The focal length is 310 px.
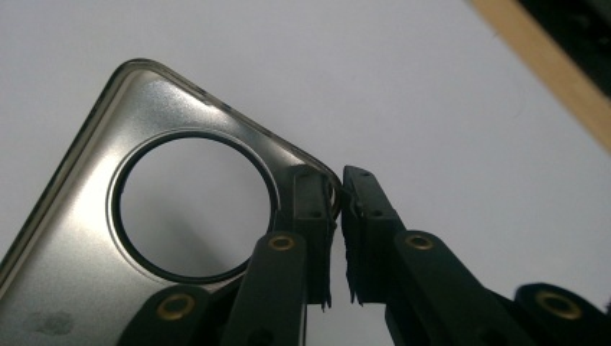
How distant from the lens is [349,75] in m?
0.223

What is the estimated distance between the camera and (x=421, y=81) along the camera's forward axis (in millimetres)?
241

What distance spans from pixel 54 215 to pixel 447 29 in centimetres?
29.8

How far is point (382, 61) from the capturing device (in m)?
0.236

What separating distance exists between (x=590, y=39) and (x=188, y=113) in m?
2.132

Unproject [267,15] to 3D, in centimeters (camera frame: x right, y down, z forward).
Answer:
(-2.6, -11.0, 21.9)

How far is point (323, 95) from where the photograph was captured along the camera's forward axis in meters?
0.211

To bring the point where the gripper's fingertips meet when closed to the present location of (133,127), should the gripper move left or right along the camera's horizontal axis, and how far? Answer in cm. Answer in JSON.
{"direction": "left", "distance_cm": 5.4}

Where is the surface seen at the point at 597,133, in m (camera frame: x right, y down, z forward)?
(0.291, -0.039, 0.310)

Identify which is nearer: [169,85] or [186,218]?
[169,85]

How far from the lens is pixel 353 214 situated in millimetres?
85

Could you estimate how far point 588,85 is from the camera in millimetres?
331

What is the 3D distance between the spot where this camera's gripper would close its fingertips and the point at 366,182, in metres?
0.021

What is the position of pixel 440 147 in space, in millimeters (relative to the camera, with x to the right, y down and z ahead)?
(98, -18, 225)

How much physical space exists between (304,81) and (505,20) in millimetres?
257

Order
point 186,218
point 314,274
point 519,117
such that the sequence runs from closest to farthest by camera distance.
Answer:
point 314,274
point 186,218
point 519,117

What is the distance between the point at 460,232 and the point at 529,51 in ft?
0.776

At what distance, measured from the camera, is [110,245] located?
85mm

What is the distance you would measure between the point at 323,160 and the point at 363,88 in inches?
2.60

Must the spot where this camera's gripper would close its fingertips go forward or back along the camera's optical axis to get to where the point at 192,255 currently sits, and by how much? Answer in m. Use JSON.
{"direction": "forward", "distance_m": 0.047}

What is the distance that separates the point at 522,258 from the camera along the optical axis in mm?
215

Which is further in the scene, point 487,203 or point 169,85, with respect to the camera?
point 487,203

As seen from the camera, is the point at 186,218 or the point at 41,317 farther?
the point at 186,218

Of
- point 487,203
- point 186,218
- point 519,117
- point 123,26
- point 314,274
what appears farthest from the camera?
point 519,117

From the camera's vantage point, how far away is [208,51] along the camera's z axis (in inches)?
7.76

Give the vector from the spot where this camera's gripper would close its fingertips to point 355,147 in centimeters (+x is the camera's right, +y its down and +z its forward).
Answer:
(2.4, -2.3, 9.3)

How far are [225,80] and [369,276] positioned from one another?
0.157 metres
